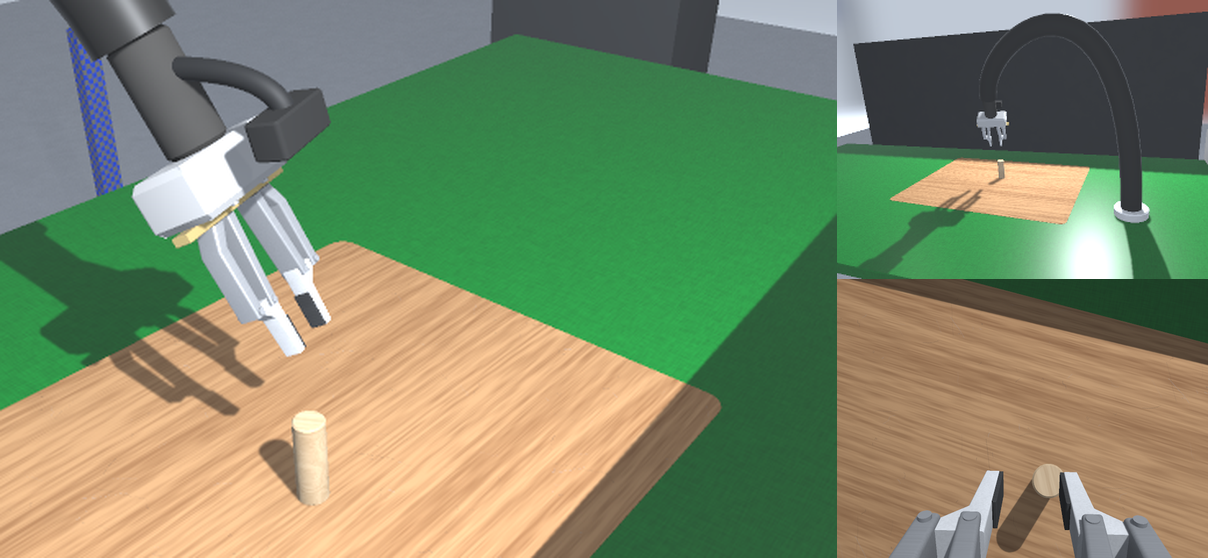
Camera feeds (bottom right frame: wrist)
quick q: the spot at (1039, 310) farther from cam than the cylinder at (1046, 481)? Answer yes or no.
yes
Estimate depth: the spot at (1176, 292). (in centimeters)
29
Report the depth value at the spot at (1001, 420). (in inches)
11
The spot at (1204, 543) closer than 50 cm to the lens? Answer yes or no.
yes
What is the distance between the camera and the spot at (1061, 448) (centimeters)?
26
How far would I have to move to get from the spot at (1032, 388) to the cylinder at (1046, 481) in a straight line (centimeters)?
11
